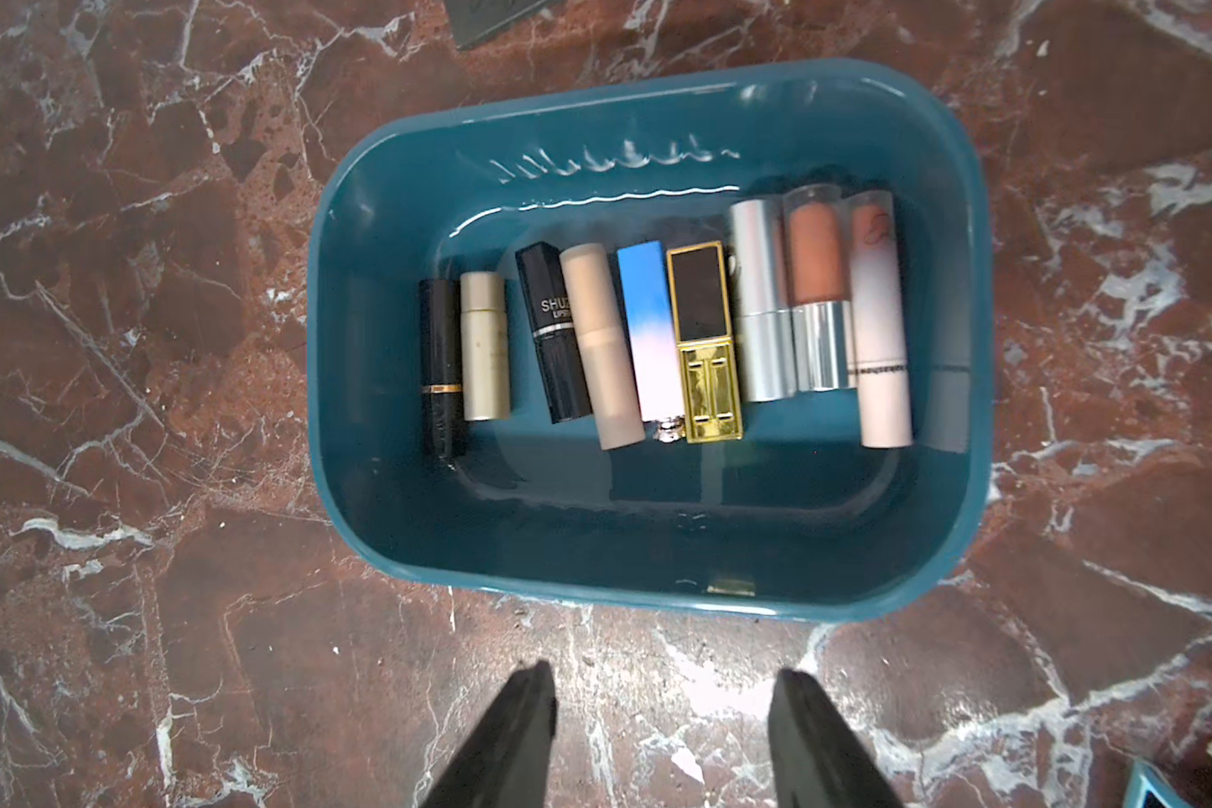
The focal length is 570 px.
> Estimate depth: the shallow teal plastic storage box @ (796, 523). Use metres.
It's roughly 0.235 metres from the lens.
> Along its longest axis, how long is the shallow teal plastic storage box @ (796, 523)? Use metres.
It comes to about 0.246 metres.
